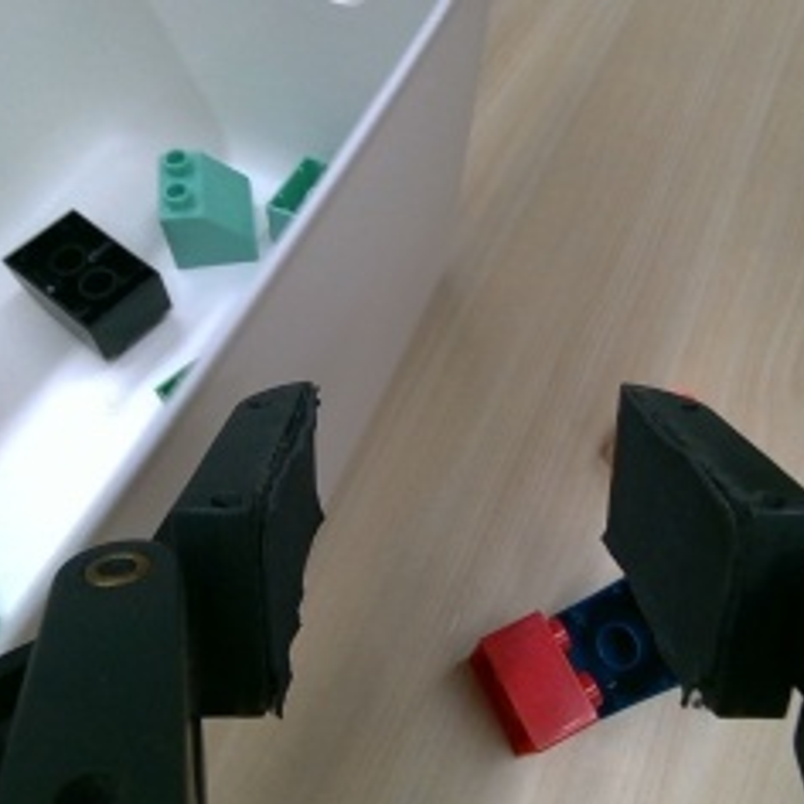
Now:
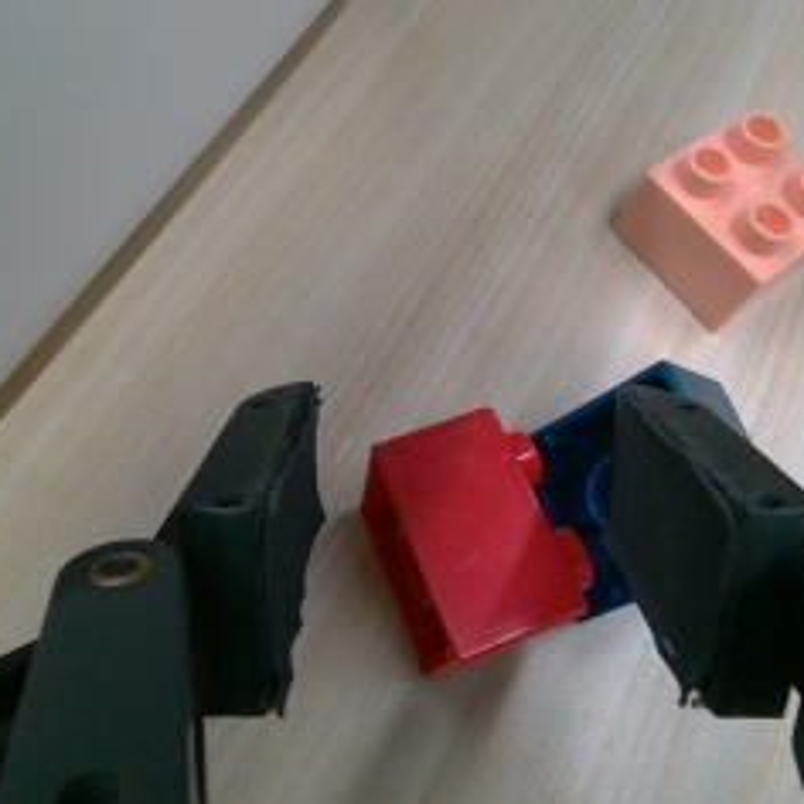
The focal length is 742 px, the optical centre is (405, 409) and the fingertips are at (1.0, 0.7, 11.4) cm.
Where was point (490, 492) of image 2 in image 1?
[543, 660]
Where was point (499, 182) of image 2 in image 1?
[528, 433]
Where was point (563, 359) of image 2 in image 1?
[578, 551]
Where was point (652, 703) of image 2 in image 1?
[648, 762]
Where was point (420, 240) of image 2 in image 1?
[484, 479]
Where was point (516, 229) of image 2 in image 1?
[541, 465]
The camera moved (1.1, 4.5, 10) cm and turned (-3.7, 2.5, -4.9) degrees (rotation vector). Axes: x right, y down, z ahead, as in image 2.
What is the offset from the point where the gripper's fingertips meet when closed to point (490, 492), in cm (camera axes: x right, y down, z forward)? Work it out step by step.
In image 1: (543, 660)
Lens distortion: small
Corrected for the turn = (543, 660) rotated by (3.7, -2.5, 4.9) degrees = (488, 615)
Disparity in y = 615 − 492 = 123 px
Pixels from centre = 615 − 409 = 206 px
Depth = (focal length × move down − pixels from centre × move ahead) ÷ disparity = (742 × 4.5 − 206 × 10) ÷ 123 = (3339 − 2060) ÷ 123 = 1279 ÷ 123 = 10.4 cm
Right of the camera = (x − centre x) × depth ÷ focal length = (490 − 405) × 10.4 ÷ 742 = 1.2 cm
Down from the camera = (y − centre y) × depth ÷ focal length = (492 − 409) × 10.4 ÷ 742 = 1.2 cm
Offset = (right, down, depth) − fingertips = (1.2, 1.2, 10.4) − (1.0, 0.7, 11.4) = (0.2, 0.5, -1.0) cm
Between the fingers? yes
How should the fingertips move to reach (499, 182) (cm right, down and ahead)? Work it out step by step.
In image 1: (528, 433)
Lens distortion: small
Corrected for the turn = (528, 433) rotated by (3.7, -2.5, 4.9) degrees = (494, 394)
Disparity in y = 394 − 182 = 212 px
Pixels from centre = 394 − 409 = -15 px
Depth = (focal length × move down − pixels from centre × move ahead) ÷ disparity = (742 × 4.5 − (-15) × 10) ÷ 212 = (3339 − (-150)) ÷ 212 = 3489 ÷ 212 = 16.5 cm
Right of the camera = (x − centre x) × depth ÷ focal length = (499 − 405) × 16.5 ÷ 742 = 2.1 cm
Down from the camera = (y − centre y) × depth ÷ focal length = (182 − 409) × 16.5 ÷ 742 = -5.0 cm
Offset = (right, down, depth) − fingertips = (2.1, -5.0, 16.5) − (1.0, 0.7, 11.4) = (1.1, -5.7, 5.1) cm
Between the fingers? no
